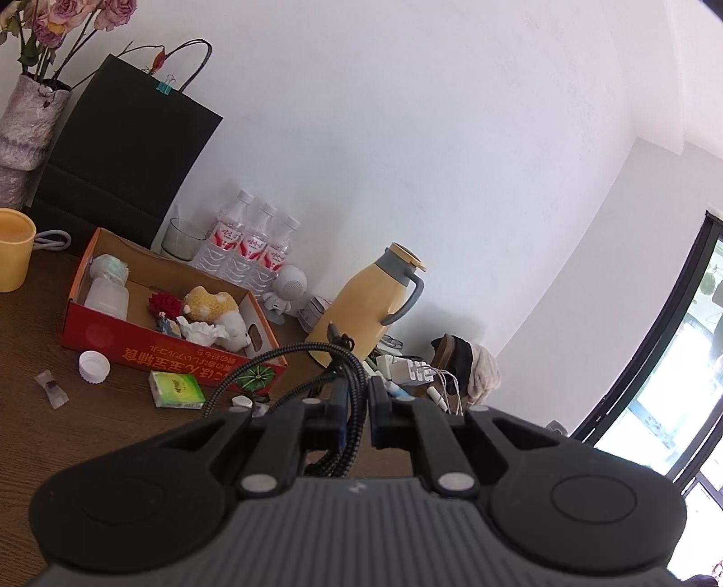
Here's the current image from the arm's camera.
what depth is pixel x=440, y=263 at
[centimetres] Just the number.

108.8

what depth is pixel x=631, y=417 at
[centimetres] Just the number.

165.8

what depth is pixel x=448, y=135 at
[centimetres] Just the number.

83.1

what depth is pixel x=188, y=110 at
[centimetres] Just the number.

43.4

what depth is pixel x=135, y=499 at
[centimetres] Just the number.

4.6

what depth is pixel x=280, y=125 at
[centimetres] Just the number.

62.1

